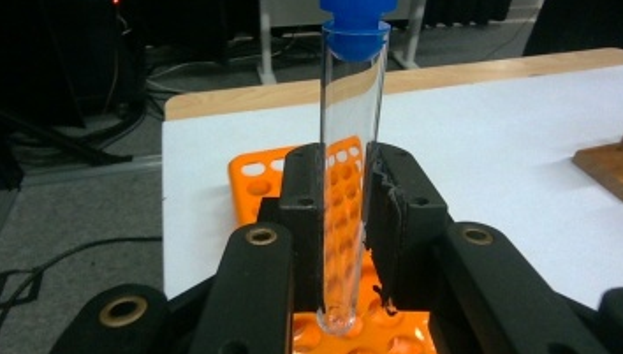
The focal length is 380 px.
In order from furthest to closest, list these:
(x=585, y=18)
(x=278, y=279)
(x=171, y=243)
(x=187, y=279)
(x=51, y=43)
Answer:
(x=585, y=18) → (x=51, y=43) → (x=171, y=243) → (x=187, y=279) → (x=278, y=279)

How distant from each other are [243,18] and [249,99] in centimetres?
185.6

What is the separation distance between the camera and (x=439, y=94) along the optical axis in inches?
19.31

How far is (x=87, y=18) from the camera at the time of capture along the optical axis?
1.202 m

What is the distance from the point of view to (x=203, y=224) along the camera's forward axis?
309 mm

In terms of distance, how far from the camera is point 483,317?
0.185ft

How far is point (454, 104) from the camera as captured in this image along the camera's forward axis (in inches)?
18.53

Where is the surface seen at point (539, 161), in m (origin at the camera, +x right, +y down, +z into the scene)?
(0.233, -0.016, 0.389)

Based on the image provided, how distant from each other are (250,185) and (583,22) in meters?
1.492

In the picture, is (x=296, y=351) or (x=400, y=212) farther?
(x=296, y=351)

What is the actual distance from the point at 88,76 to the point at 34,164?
361mm

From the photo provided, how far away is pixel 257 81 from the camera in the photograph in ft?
6.081

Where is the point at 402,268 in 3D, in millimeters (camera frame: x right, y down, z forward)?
(19, 19, 81)

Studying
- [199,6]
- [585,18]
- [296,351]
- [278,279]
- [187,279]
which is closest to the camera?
[278,279]

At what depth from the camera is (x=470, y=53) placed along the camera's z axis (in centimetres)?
217.7

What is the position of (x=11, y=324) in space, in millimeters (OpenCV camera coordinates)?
(-698, 344, 890)

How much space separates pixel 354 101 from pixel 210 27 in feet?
5.657

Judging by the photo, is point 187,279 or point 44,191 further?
point 44,191

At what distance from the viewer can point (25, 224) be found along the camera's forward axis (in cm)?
111.9

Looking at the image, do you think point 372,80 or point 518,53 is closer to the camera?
point 372,80

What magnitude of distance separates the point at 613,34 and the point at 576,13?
16.6 centimetres

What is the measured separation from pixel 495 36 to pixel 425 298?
9.012 feet

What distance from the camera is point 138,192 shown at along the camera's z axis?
1.230 m
